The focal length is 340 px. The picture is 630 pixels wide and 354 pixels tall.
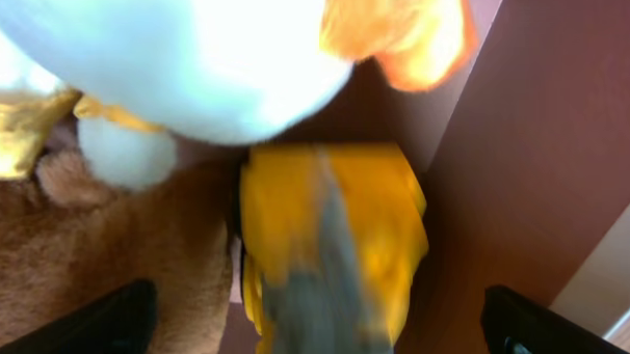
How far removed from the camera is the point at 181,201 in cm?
10.5

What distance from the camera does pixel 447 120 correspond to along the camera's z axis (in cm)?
12.8

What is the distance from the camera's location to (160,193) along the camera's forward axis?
103mm

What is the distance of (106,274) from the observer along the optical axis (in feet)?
0.323

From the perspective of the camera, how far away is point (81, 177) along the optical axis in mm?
96

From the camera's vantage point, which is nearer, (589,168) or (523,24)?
(589,168)

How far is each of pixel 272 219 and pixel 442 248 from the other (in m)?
0.071

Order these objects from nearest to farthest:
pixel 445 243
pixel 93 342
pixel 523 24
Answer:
pixel 93 342 → pixel 523 24 → pixel 445 243

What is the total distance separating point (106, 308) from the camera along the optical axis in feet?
0.247

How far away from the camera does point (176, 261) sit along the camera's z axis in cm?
10.5

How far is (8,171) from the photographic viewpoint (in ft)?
0.301

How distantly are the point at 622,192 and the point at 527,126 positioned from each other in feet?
0.099

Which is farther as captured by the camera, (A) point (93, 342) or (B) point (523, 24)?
(B) point (523, 24)

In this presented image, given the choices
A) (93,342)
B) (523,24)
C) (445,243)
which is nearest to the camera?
(93,342)

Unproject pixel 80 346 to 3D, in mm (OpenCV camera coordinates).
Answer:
(-47, 34, 67)

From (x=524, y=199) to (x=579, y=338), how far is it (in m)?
0.039

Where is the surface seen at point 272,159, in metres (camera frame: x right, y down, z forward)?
(-0.012, -0.005, 0.100)

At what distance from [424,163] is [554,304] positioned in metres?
0.069

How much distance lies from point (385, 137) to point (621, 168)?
75mm

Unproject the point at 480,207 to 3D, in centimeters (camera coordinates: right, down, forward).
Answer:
(5.4, 1.0, 10.8)

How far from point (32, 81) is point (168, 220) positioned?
4.8 cm

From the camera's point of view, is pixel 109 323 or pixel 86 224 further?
pixel 86 224

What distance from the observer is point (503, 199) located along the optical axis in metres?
0.099
